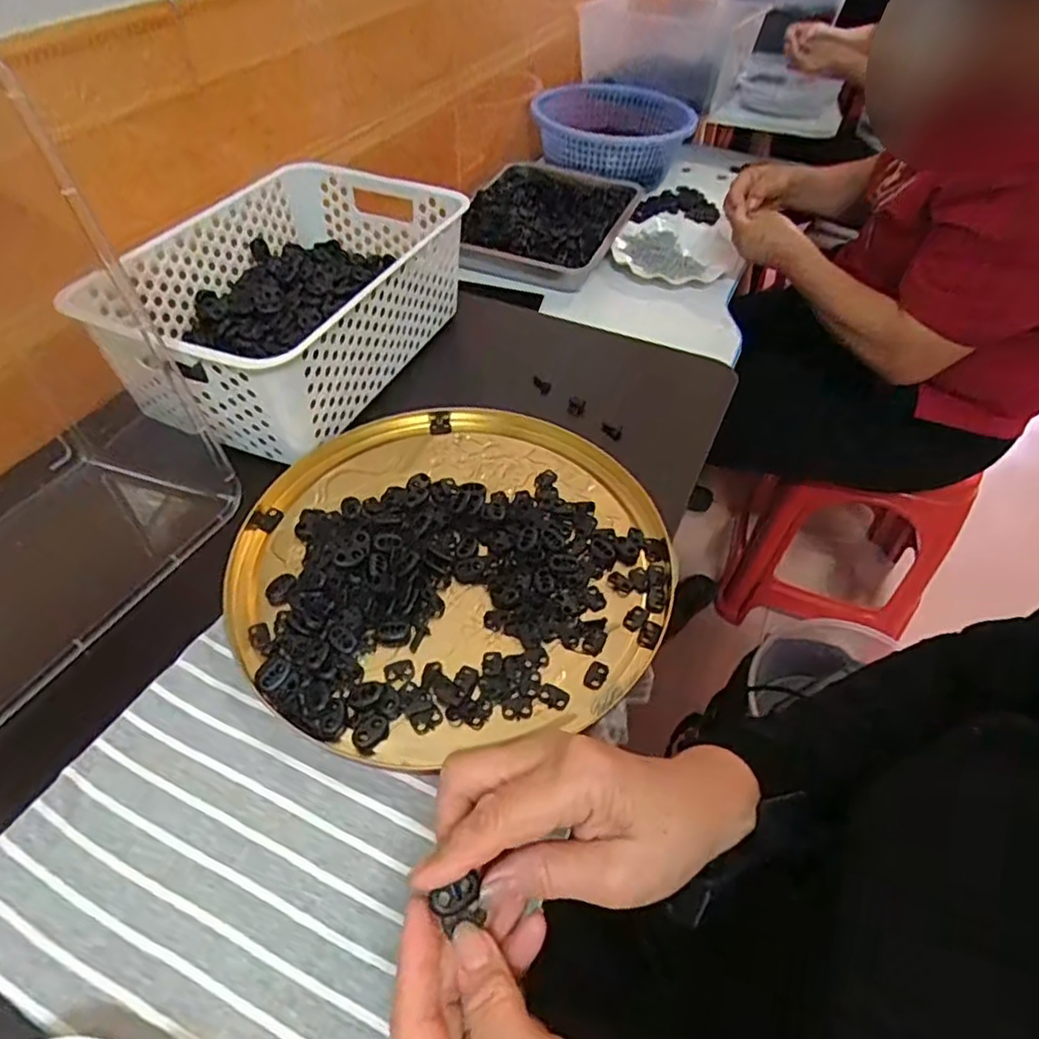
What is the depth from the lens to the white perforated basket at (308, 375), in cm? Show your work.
Edges: (128, 392), (470, 201)
Physical span across the view: about 34.4 cm
Span in pixels = sqrt((470 - 128)^2 + (392 - 201)^2) = 392 px
Focal length: about 660 px
Distance from the camera = focal length * physical span / span in pixels = 660 * 34.4 / 392 = 57.9 cm
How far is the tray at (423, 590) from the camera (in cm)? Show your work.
Edges: (224, 584), (676, 584)
Physical span across the view: about 31.7 cm
Span in pixels = 676 - 224 = 452 px
Distance from the camera = focal length * physical span / span in pixels = 660 * 31.7 / 452 = 46.3 cm
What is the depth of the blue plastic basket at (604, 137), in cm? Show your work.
Edges: (532, 99), (688, 140)
Physical span across the view: about 27.9 cm
Span in pixels = sqrt((688 - 532)^2 + (140 - 99)^2) = 161 px
Distance from the camera = focal length * physical span / span in pixels = 660 * 27.9 / 161 = 114.4 cm
